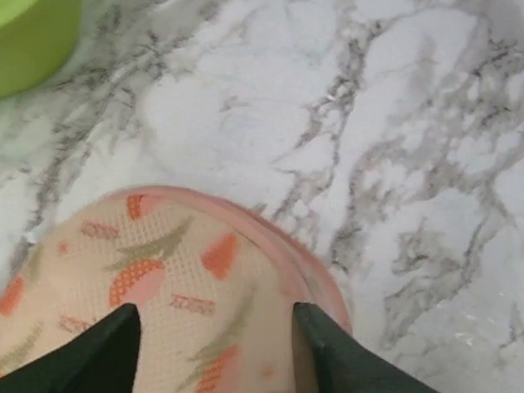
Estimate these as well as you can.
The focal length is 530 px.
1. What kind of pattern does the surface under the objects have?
Grey marble-like veining
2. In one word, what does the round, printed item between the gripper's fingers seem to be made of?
Fabric
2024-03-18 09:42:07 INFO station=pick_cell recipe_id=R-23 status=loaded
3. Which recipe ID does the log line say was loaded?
R-23
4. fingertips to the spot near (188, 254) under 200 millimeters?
Yep
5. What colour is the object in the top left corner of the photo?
It is bright lime green.
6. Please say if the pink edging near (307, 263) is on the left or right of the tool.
right
